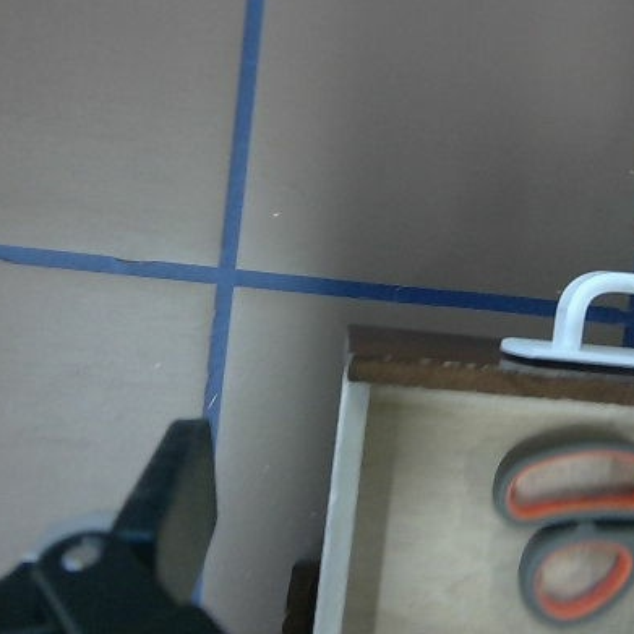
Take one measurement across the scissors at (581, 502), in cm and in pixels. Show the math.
Real span ≈ 7.4 cm
Edges: (562, 435), (611, 604)
Span in the image = √((611 - 562)² + (604 - 435)²) = 176 px
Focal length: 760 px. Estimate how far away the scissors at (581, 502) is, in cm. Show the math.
Depth = focal length × real span / span in the image = 760 × 7.4 / 176 = 32.0 cm
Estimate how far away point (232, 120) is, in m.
0.424
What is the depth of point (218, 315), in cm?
43.5
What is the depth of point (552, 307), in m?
0.443
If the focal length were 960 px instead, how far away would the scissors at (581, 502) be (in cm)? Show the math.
Depth = focal length × real span / span in the image = 960 × 7.4 / 176 = 40.4 cm
